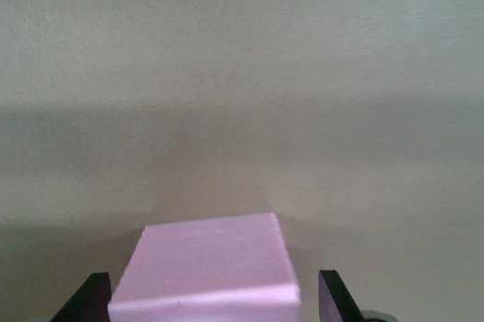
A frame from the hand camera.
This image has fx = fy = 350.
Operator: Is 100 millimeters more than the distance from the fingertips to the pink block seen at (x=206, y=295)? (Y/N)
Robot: Y
